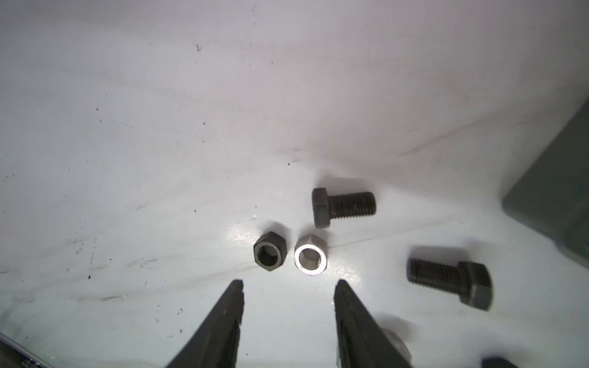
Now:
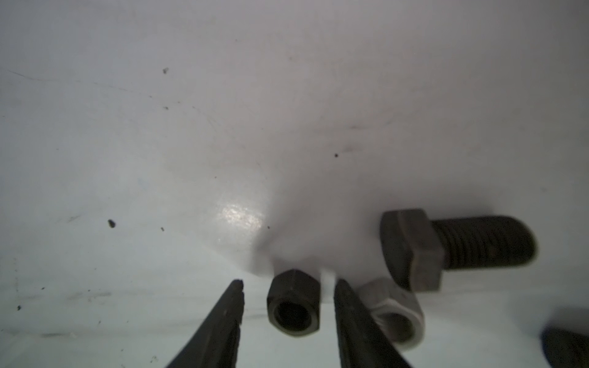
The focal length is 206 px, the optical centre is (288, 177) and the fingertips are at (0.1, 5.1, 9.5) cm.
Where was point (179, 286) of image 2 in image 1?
[202, 249]
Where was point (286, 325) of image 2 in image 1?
[263, 263]
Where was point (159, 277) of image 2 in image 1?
[190, 244]
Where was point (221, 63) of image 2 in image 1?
[231, 119]
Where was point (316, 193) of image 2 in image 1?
[280, 184]
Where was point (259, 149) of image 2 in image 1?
[251, 162]
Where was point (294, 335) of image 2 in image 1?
[268, 269]
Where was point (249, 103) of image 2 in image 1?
[245, 138]
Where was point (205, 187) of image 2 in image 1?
[221, 185]
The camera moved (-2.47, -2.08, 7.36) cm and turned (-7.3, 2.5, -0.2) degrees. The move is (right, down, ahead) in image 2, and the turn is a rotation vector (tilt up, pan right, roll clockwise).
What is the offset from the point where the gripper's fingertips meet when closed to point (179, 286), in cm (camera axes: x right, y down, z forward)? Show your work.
Same point in image 1: (202, 249)
Lens distortion: small
Corrected for the turn = (202, 249) rotated by (7.3, -2.5, 0.2) degrees = (194, 221)
Parallax in y = 221 - 286 = -65 px
Pixels from centre = 221 - 177 = 44 px
Depth = (focal length × move down - pixels from centre × move ahead) / parallax = (206 × (-2.08) - 44 × 7.36) / (-65) = (-428.48 - 323.84) / (-65) = -752.32 / (-65) = 11.6 cm
Right of the camera ≈ -6.1 cm
Down from the camera ≈ 5.8 cm
Offset = (right, down, depth) - fingertips = (-6.1, 5.8, 11.6) - (0.1, 5.1, 9.5) = (-6.2, 0.7, 2.1) cm
Between the fingers? no
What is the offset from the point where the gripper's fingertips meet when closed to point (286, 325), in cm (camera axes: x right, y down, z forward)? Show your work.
Same point in image 1: (263, 263)
Lens distortion: small
Corrected for the turn = (263, 263) rotated by (7.3, -2.5, 0.2) degrees = (255, 234)
Parallax in y = 234 - 325 = -91 px
Pixels from centre = 234 - 177 = 57 px
Depth = (focal length × move down - pixels from centre × move ahead) / parallax = (206 × (-2.08) - 57 × 7.36) / (-91) = (-428.48 - 419.52) / (-91) = -848 / (-91) = 9.3 cm
Right of the camera ≈ -0.1 cm
Down from the camera ≈ 6.3 cm
Offset = (right, down, depth) - fingertips = (-0.1, 6.3, 9.3) - (0.1, 5.1, 9.5) = (-0.2, 1.2, -0.2) cm
Between the fingers? yes
